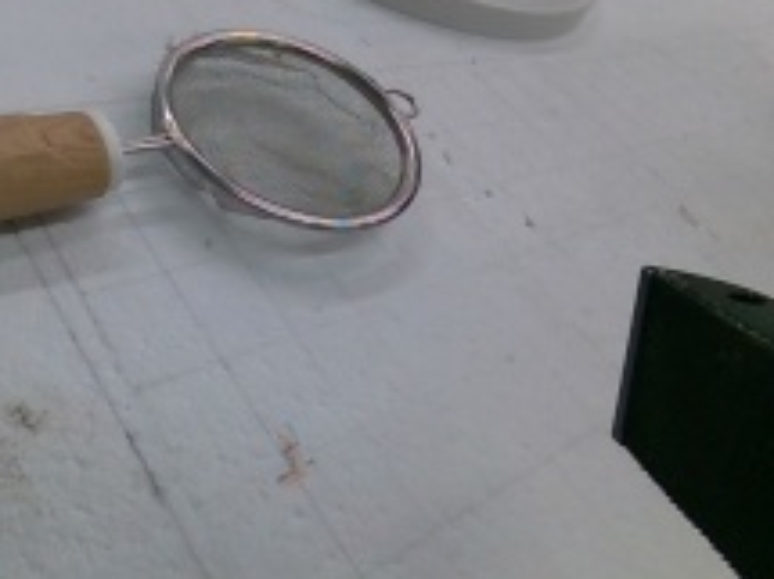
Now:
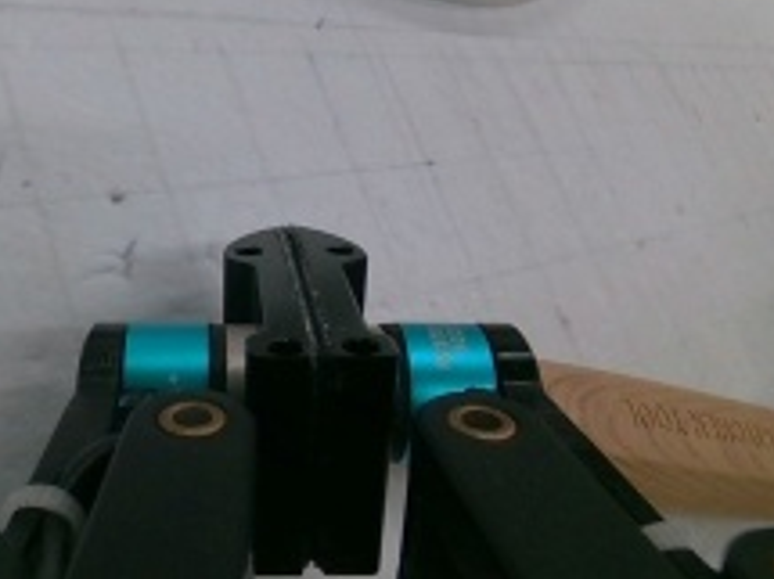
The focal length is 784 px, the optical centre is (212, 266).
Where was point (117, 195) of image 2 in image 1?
[430, 135]
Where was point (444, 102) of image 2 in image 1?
[547, 84]
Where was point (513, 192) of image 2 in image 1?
[601, 119]
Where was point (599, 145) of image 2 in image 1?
[640, 94]
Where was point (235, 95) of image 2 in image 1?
[454, 94]
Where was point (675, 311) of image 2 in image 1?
[719, 166]
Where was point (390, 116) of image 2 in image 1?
[525, 94]
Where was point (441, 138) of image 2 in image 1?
[553, 100]
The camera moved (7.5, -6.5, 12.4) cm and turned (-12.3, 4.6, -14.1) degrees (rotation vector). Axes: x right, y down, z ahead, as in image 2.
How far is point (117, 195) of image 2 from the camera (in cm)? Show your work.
Same point in image 1: (430, 135)
Lens distortion: small
Without the rotation = (430, 135) rotated by (12.3, -4.6, 14.1) degrees = (421, 12)
Parallax in x = 421 - 117 = 304 px
Pixels from centre = 421 - 212 = 209 px
Depth = (focal length · move right - pixels from centre · move ahead) / parallax = (784 · 7.5 - 209 · 12.4) / 304 = (5880 - 2591.6) / 304 = 3288.4 / 304 = 10.8 cm
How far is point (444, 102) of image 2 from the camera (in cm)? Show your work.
Same point in image 1: (547, 84)
Lens distortion: small
Without the rotation = (547, 84) rotated by (12.3, -4.6, 14.1) degrees = (550, -9)
Parallax in y = -9 - 102 = -111 px
Pixels from centre = -9 - 266 = -275 px
Depth = (focal length · move down - pixels from centre · move ahead) / parallax = (784 · (-6.5) - (-275) · 12.4) / (-111) = (-5096 - (-3410)) / (-111) = -1686 / (-111) = 15.2 cm
